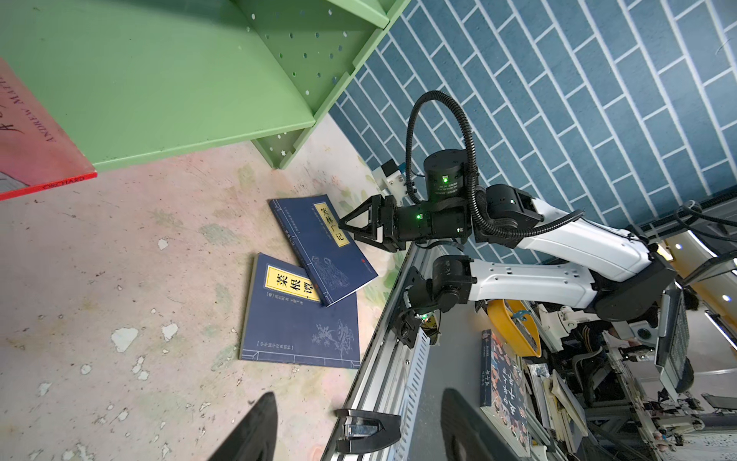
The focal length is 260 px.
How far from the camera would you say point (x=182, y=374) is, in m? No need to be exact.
0.26m
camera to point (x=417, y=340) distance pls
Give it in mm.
548mm
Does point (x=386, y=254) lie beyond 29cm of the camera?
yes
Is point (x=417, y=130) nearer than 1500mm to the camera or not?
yes
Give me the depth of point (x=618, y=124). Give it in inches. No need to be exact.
21in
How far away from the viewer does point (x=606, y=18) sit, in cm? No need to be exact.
48cm
